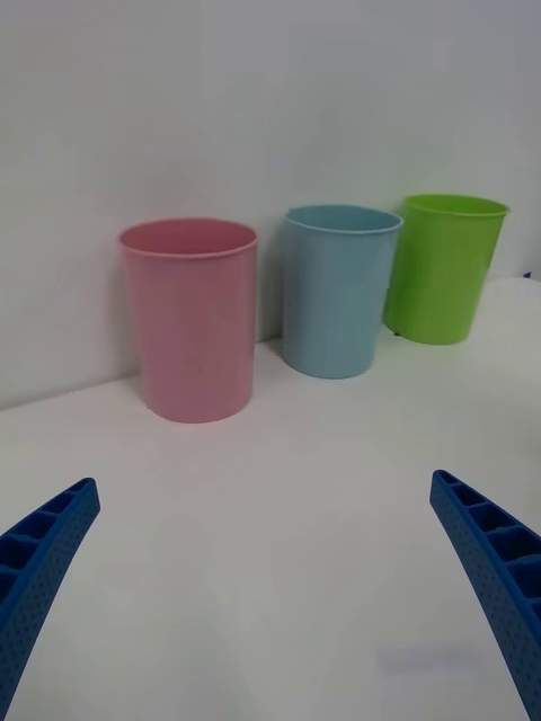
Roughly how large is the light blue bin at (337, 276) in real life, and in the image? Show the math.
True size ≈ 26.8 cm
Opposite edges: (313, 375), (347, 205)
Size in pixels = √((347 − 313)² + (375 − 205)²) = 173 px
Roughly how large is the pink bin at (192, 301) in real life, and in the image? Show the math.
True size ≈ 26.6 cm
Opposite edges: (188, 219), (188, 421)
Size in pixels = 421 − 219 = 202 px
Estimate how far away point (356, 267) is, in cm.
57.7
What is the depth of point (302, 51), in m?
0.571
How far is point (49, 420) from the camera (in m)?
0.574
